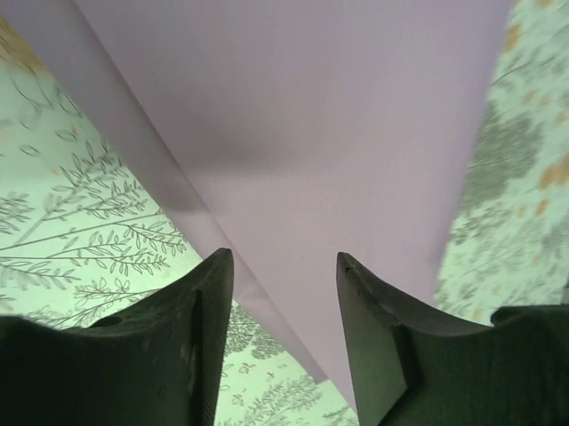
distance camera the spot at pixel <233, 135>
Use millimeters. Around 188 millimeters.
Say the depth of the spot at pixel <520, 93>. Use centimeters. The spot at pixel <520, 93> sits about 30.9 centimeters away.
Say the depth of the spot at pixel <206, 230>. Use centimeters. 19.9 centimeters, roughly.
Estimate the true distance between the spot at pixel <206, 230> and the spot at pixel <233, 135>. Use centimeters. Around 5.6 centimeters, point to point.
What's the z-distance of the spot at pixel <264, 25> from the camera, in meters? The spot at pixel <264, 25> sits about 0.176 meters away.
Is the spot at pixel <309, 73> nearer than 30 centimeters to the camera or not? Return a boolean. true
